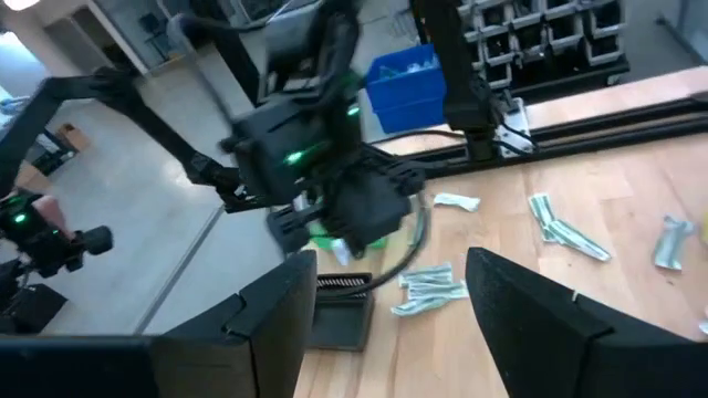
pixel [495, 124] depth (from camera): 607 mm
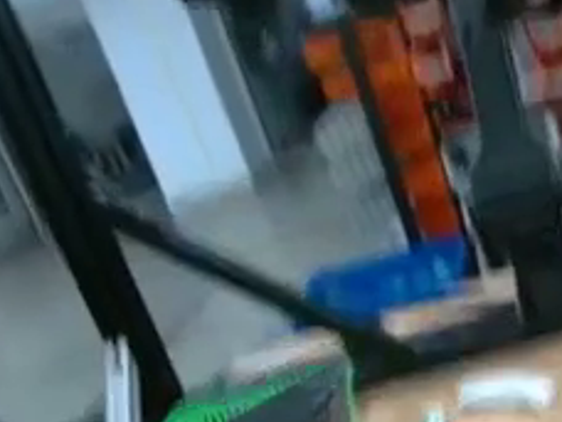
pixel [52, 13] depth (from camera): 5857 mm
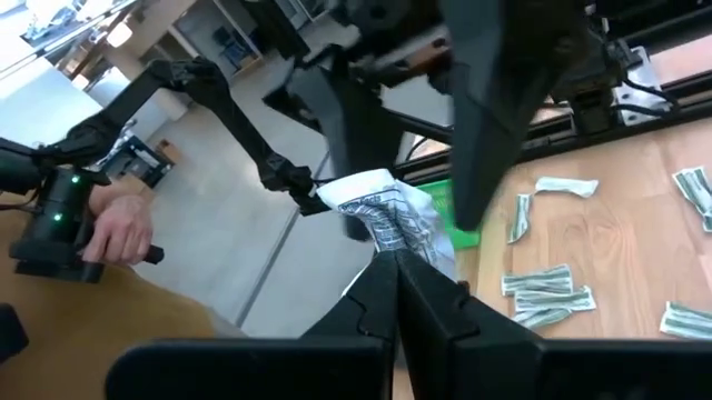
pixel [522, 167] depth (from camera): 595 mm
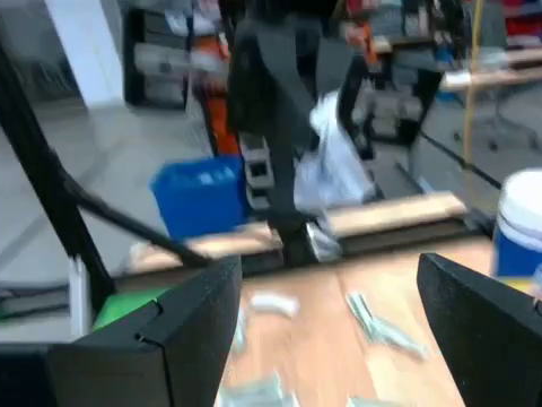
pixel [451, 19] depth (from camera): 3800 mm
